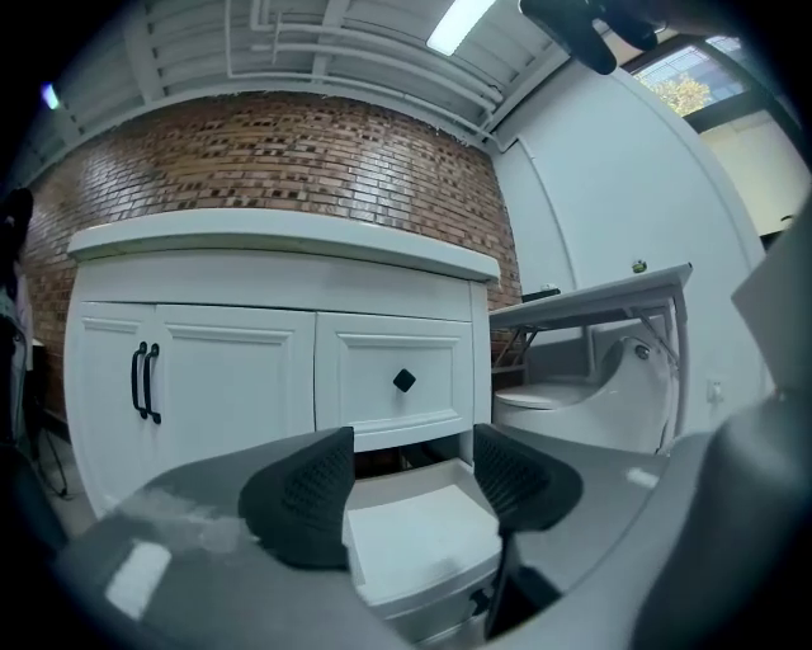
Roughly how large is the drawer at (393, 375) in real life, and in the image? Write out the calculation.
Physical span: about 21.3 cm
Edges: (393, 318), (393, 446)
Span in the image = 446 - 318 = 128 px
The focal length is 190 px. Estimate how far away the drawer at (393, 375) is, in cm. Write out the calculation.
Distance = focal length * physical span / span in the image = 190 * 21.3 / 128 = 31.6 cm
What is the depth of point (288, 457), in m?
0.051
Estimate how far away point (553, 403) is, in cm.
46.2
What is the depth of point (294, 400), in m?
0.244
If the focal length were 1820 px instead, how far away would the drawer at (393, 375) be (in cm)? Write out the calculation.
Distance = focal length * physical span / span in the image = 1820 * 21.3 / 128 = 302.9 cm
